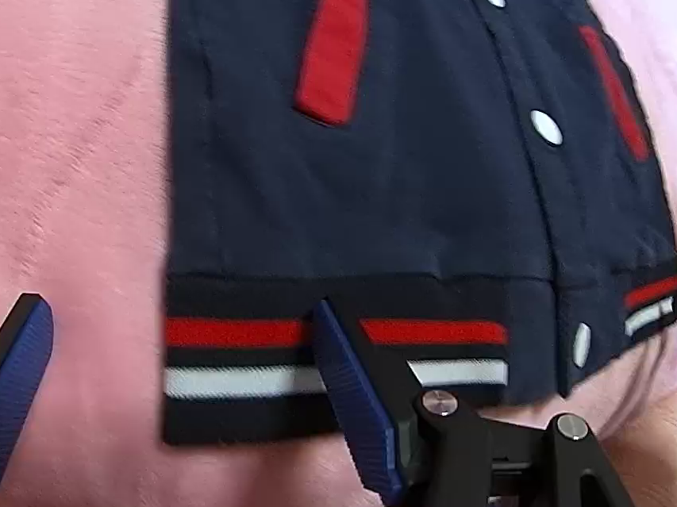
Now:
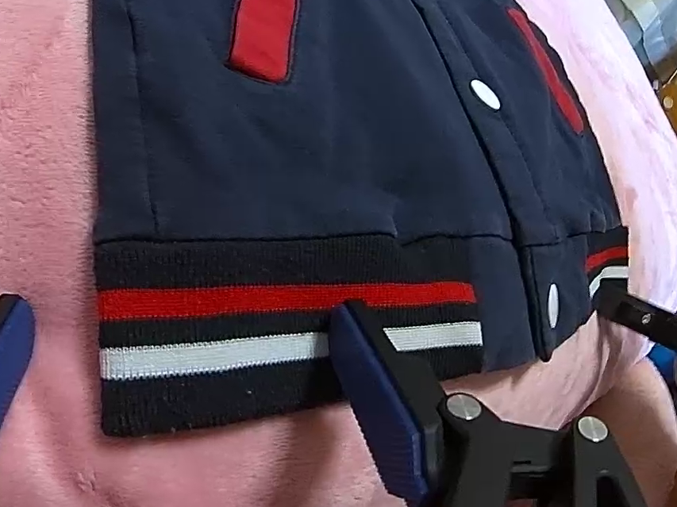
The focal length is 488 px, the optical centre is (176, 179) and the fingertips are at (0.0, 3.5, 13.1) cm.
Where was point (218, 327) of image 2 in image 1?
[269, 356]
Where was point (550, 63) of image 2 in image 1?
[619, 83]
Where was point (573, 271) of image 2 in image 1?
[610, 310]
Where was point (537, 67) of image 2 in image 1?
[603, 92]
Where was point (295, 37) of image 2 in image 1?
[360, 75]
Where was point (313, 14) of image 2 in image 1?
[380, 48]
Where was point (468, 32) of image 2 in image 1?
[538, 55]
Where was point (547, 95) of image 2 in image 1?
[610, 122]
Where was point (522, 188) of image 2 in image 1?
[568, 228]
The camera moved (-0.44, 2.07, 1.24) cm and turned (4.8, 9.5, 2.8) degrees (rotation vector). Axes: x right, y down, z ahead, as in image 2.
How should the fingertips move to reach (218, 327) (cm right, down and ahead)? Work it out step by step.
Match in image 1: (269, 356)
Lens distortion: small
With the camera's turn undone = (269, 356) rotated by (-4.8, -9.5, -2.8) degrees = (198, 397)
Disparity in y = 397 - 327 = 70 px
Pixels from centre = 397 - 179 = 218 px
Depth = (focal length · move down - pixels from centre · move ahead) / disparity = (488 · 2.07 - 218 · 1.24) / 70 = (1010.16 - 270.32) / 70 = 739.84 / 70 = 10.6 cm
Right of the camera = (x - centre x) · depth / focal length = (218 - 176) · 10.6 / 488 = 0.9 cm
Down from the camera = (y - centre y) · depth / focal length = (327 - 179) · 10.6 / 488 = 3.2 cm
From the fingertips = (right, down, depth) - fingertips = (0.9, 3.2, 10.6) - (0.0, 3.5, 13.1) = (0.9, -0.3, -2.5) cm
Would closing now pinch that exact spot? yes
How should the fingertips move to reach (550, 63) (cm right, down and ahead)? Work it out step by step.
Match in image 1: (619, 83)
Lens distortion: too large to triangulate
Depth by eye ≈ 21.5 cm
Right of the camera ≈ 21.7 cm
Down from the camera ≈ -6.8 cm
From the fingertips = (right, down, depth) - fingertips = (21.7, -6.8, 21.5) - (0.0, 3.5, 13.1) = (21.7, -10.3, 8.4) cm
Would closing now pinch that exact spot? no
